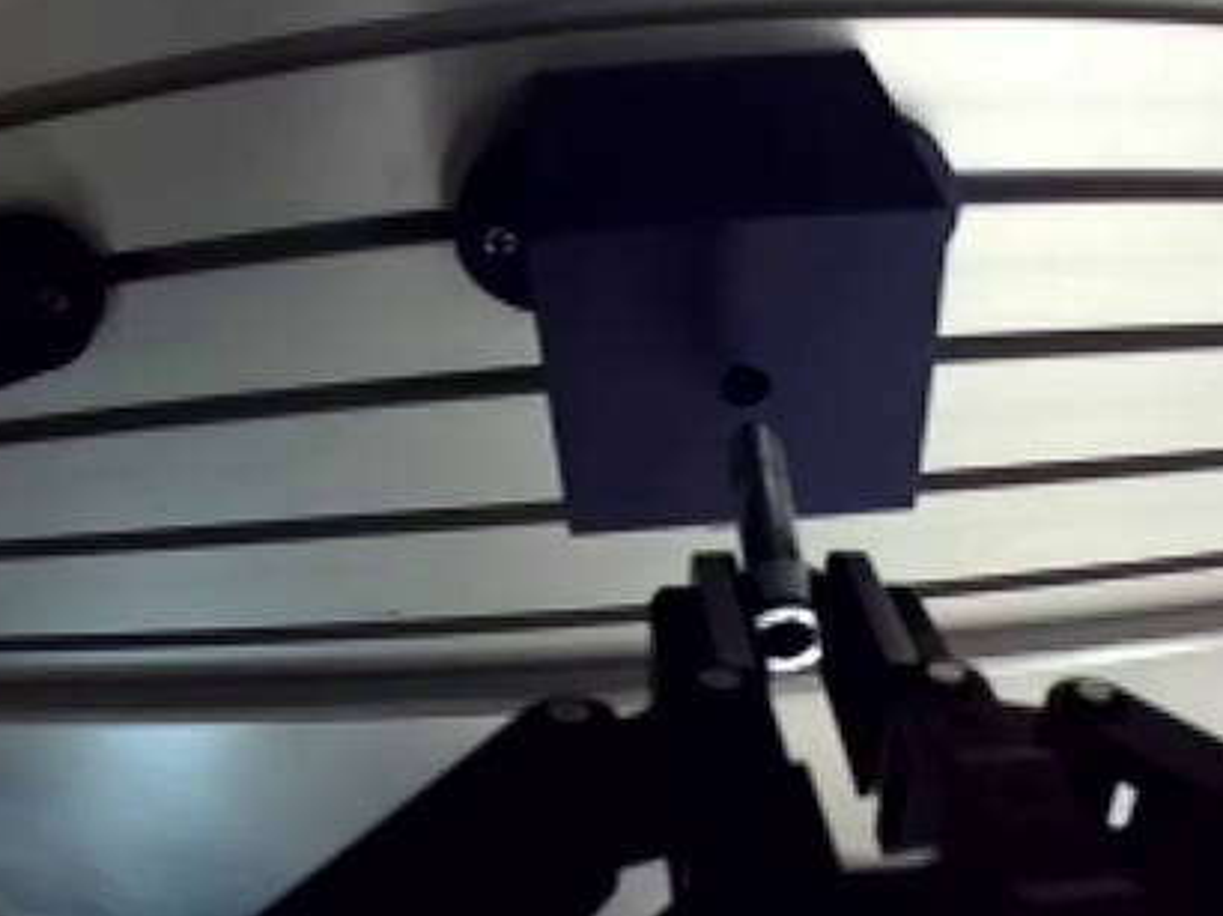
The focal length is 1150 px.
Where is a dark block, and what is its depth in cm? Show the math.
Pixel: (735, 192)
Edges: (534, 305), (942, 273)
Size in pixels = sqrt((942 - 534)**2 + (305 - 273)**2) = 409 px
Physical size ~ 7.3 cm
Distance = focal length * physical size / size in pixels = 1150 * 7.3 / 409 = 20.5 cm
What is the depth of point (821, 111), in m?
0.217
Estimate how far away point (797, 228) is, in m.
0.191
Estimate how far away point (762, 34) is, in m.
0.235
